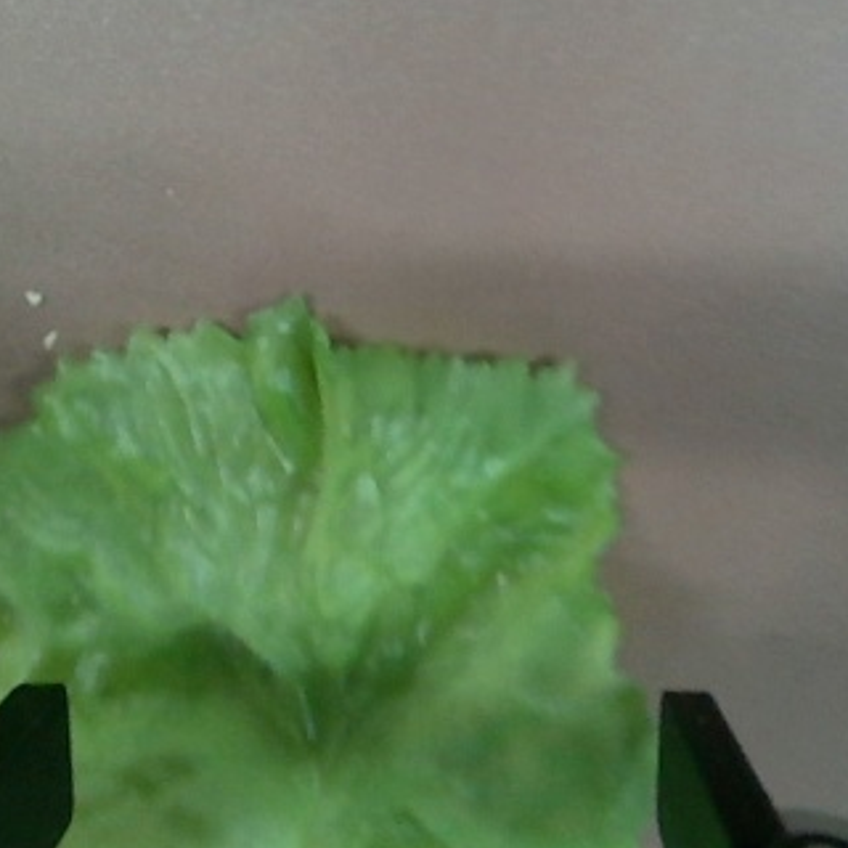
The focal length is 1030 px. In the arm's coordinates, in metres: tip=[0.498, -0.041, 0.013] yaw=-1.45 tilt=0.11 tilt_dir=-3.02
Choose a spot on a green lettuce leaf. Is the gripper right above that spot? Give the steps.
Green lettuce leaf: pixel (295, 557)
Where the gripper would land: (373, 716)
Offset right in the picture ≈ -0.012 m
Offset up in the picture ≈ 0.027 m
Picture right, in the arm's axes = (cos(yaw), sin(yaw)) = (cos(-1.45), sin(-1.45)) = (0.121, -0.993)
Picture up, in the arm's axes = (-sin(yaw), cos(yaw)) = (0.993, 0.121)
Move = offset right × picture right + offset up × picture up = -0.012 × (0.121, -0.993) + 0.027 × (0.993, 0.121) = (0.025, 0.015) m
Goal = tip + move = (0.498, -0.041) + (0.025, 0.015) = (0.523, -0.026) m
Length of the move = √(0.025² + 0.015²) = 0.029 m
Lined up (within 0.02 m)? 0.029 ≥ 0.02, so no
